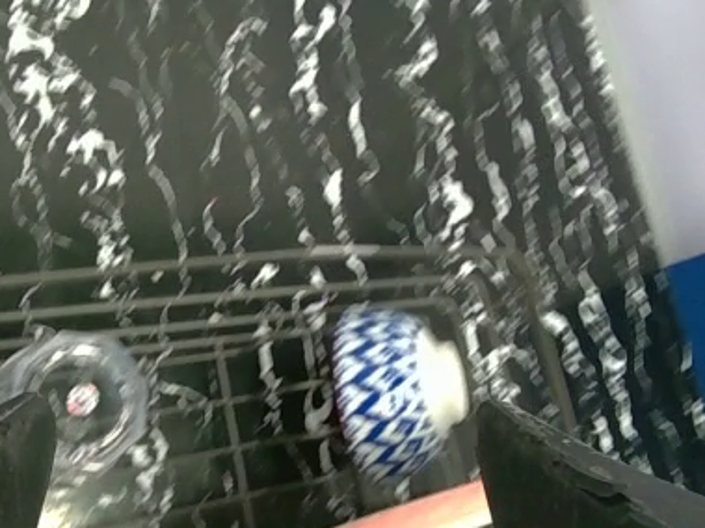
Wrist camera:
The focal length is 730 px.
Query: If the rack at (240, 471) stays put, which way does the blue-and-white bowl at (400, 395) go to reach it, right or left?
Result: Left.
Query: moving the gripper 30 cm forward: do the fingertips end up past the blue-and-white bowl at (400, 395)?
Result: Yes.
